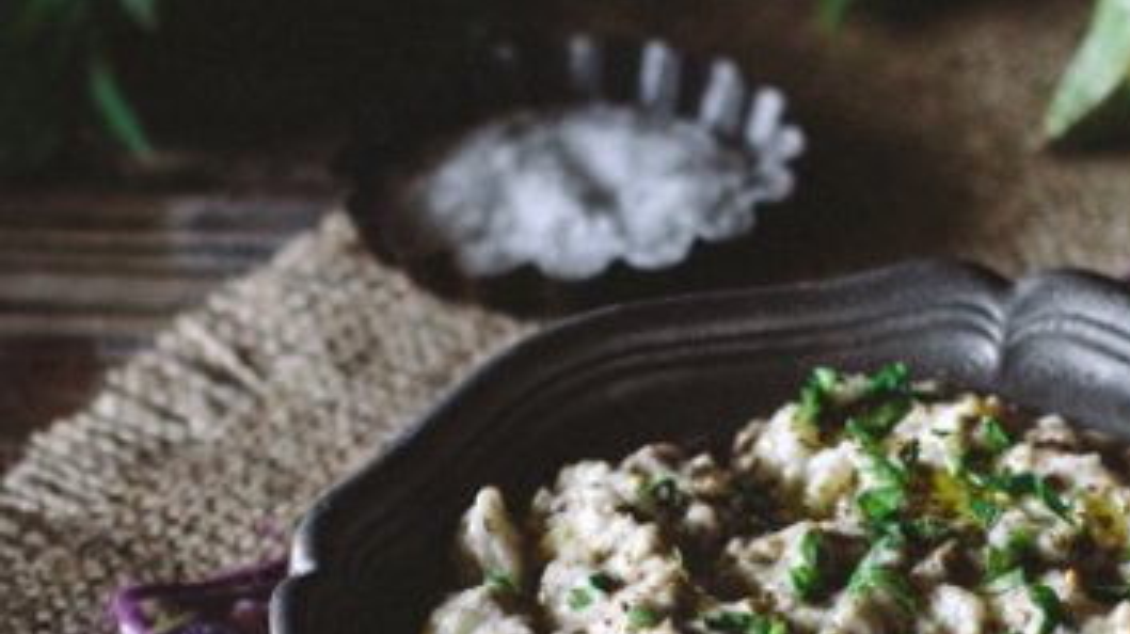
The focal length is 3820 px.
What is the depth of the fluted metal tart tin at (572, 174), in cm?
102.0
